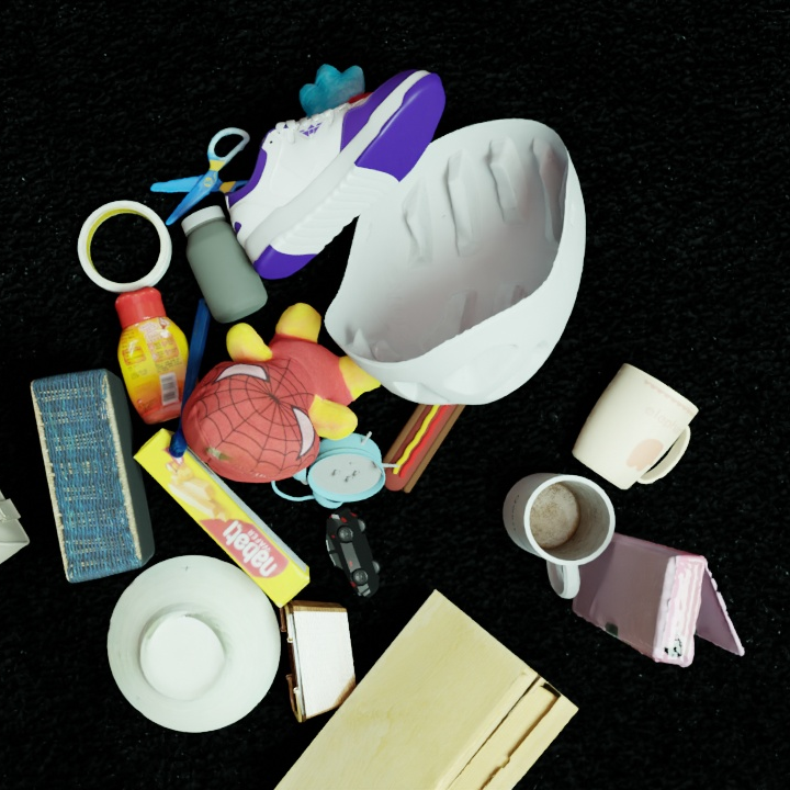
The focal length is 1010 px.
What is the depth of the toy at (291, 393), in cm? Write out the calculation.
Edge pixels: (182, 435), (320, 315)
True size ≈ 17.2 cm
Size in the image = √((320 - 182)² + (435 - 315)²) = 183 px
Distance from the camera = focal length · true size / size in the image = 1010 · 17.2 / 183 = 94.9 cm
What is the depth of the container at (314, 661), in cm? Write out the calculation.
Edge pixels: (297, 600), (312, 718)
True size ≈ 11.7 cm
Size in the image = √((312 - 297)² + (718 - 600)²) = 119 px
Distance from the camera = focal length · true size / size in the image = 1010 · 11.7 / 119 = 99.3 cm
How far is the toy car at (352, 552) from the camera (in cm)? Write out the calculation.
Edge pixels: (337, 509), (367, 597)
True size ≈ 9.2 cm
Size in the image = √((367 - 337)² + (597 - 509)²) = 93 px
Distance from the camera = focal length · true size / size in the image = 1010 · 9.2 / 93 = 99.9 cm
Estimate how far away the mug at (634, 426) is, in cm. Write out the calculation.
Edge pixels: (669, 386), (607, 481)
True size ≈ 11.2 cm
Size in the image = √((669 - 607)² + (481 - 386)²) = 113 px
Distance from the camera = focal length · true size / size in the image = 1010 · 11.2 / 113 = 100.1 cm
